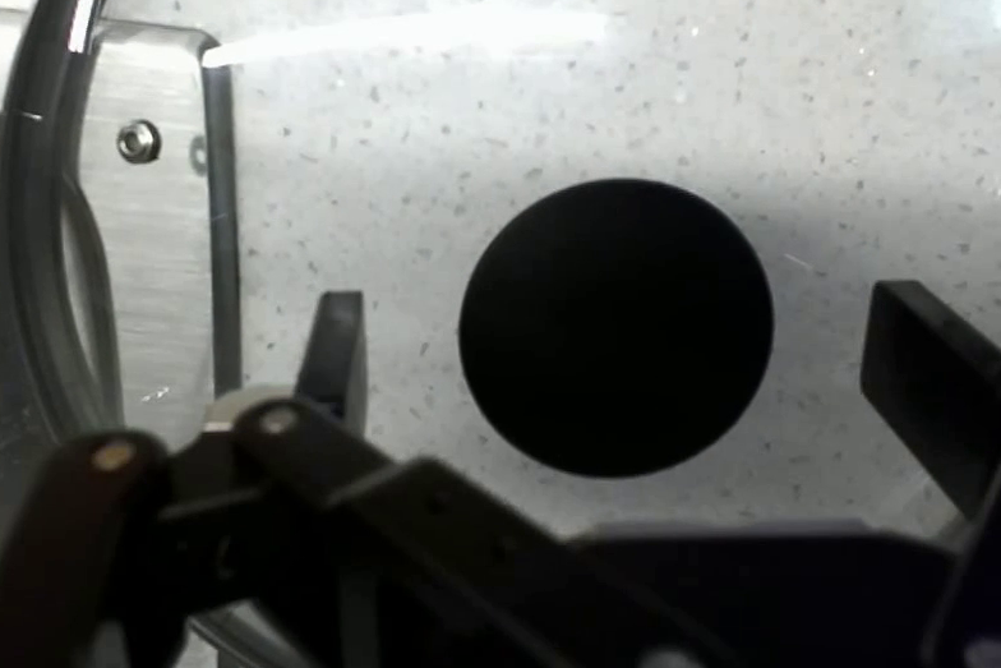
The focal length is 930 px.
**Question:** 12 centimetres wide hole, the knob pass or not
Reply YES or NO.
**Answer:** YES

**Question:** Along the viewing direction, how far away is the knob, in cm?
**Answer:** ~16.8 centimetres

